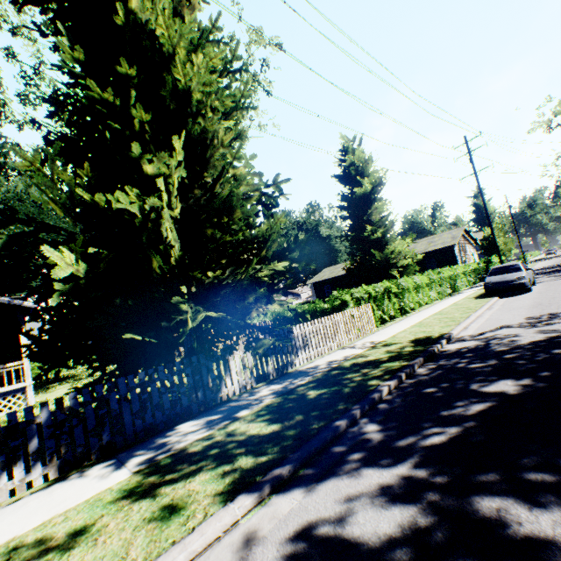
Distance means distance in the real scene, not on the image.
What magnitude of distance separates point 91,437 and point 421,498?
17.3ft

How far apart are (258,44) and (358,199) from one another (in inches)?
721

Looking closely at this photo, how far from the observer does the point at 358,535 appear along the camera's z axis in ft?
7.76

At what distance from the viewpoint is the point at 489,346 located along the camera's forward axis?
6773 mm

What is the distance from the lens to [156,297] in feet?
16.7

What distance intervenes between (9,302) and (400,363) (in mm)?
15912

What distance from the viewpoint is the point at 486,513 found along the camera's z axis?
230 centimetres

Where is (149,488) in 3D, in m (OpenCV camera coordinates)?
(-1.67, 2.65, 3.57)

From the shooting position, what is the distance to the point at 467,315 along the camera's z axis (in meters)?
11.1

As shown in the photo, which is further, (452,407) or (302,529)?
(452,407)

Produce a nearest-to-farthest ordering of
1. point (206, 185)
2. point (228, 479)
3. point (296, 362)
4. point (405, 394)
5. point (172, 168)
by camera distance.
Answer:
point (228, 479) < point (405, 394) < point (172, 168) < point (206, 185) < point (296, 362)

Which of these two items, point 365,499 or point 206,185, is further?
point 206,185

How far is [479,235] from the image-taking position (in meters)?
74.4

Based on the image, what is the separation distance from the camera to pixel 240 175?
518 centimetres

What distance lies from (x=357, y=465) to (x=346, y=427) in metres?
0.93

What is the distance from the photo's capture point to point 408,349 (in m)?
7.74

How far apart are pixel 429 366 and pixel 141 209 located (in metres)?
6.56

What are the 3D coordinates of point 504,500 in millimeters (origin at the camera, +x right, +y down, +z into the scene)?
(1903, 1873, 2383)

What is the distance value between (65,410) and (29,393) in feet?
36.8

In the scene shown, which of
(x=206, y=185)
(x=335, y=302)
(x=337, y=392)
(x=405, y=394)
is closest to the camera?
(x=405, y=394)

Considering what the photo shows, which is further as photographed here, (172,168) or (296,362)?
(296,362)

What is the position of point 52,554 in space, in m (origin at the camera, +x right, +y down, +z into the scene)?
(-2.25, 2.70, 2.77)

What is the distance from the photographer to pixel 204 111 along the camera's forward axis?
673 centimetres
